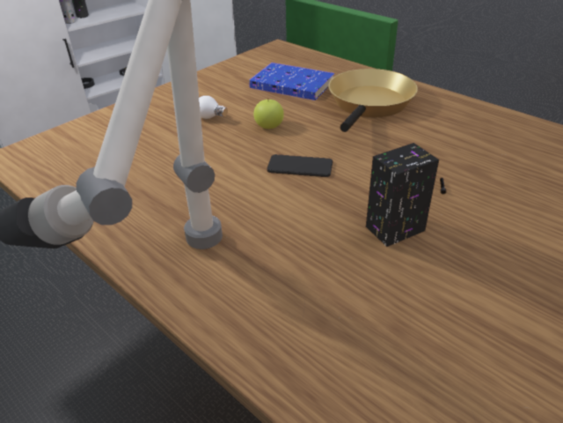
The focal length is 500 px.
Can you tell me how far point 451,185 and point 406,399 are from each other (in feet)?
1.76

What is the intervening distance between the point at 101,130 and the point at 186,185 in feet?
1.88

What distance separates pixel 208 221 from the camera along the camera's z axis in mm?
913

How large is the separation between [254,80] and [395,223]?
0.76 meters

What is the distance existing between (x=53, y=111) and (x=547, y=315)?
7.668ft

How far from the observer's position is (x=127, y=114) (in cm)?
62.0

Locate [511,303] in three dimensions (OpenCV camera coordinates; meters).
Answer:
(0.372, 0.149, 0.812)

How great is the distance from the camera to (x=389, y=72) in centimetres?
144.8

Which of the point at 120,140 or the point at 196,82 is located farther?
the point at 196,82

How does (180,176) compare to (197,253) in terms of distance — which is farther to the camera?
(197,253)

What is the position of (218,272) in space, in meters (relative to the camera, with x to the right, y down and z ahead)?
(-0.111, 0.108, 0.884)

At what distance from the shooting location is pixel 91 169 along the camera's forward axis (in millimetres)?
620

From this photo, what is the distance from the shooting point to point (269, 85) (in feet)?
4.76

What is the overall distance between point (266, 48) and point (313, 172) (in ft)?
2.63

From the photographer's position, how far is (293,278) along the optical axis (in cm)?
86.8

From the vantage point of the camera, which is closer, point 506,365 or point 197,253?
point 506,365

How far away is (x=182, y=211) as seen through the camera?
102.6cm

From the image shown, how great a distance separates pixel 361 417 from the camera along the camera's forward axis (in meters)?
0.67

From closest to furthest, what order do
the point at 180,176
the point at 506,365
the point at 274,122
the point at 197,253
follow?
the point at 506,365
the point at 180,176
the point at 197,253
the point at 274,122

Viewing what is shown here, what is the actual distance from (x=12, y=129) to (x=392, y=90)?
1.83 metres

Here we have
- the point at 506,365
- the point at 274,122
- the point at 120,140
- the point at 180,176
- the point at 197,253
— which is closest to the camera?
the point at 120,140

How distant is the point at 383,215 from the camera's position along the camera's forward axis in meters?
0.90

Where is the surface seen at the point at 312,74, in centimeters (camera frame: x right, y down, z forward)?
(9.3, -40.8, 149.4)
